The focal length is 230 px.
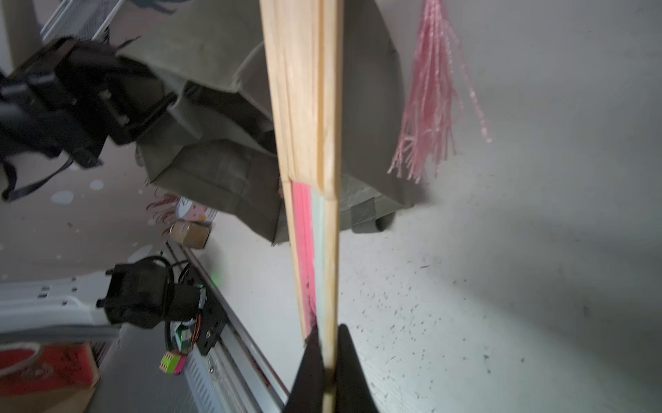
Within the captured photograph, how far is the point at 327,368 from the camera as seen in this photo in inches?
2.92

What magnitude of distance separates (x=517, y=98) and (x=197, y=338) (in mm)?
583

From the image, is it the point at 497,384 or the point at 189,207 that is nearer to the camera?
the point at 497,384

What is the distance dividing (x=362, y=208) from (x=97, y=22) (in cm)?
60.6

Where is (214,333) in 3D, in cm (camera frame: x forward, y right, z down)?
(39.9, -19.6, 20.7)

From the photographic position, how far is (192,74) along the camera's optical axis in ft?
0.527

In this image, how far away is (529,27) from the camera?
0.282 meters

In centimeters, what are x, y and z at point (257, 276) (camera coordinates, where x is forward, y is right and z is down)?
(40.6, -12.5, 11.7)

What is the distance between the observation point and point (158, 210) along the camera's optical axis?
0.652 meters

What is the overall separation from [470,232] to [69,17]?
2.392 ft

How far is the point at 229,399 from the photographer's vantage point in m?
0.339

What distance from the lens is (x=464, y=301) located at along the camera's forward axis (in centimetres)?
22.4

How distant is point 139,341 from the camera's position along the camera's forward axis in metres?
0.556

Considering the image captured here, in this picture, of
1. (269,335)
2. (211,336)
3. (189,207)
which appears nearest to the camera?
(269,335)

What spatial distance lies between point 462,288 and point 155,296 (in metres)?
0.441

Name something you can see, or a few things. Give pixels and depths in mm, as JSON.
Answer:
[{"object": "closed folding fan", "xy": [304, 106], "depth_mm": 60}]

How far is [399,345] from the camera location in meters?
0.242

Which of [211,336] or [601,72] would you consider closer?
[601,72]
